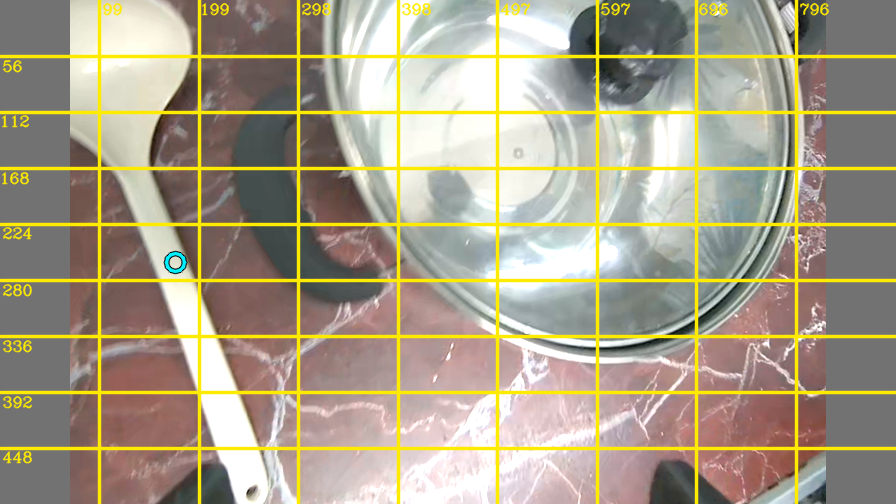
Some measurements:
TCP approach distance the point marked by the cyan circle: 16.3 centimeters
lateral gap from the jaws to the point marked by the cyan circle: left: 14.8 centimeters
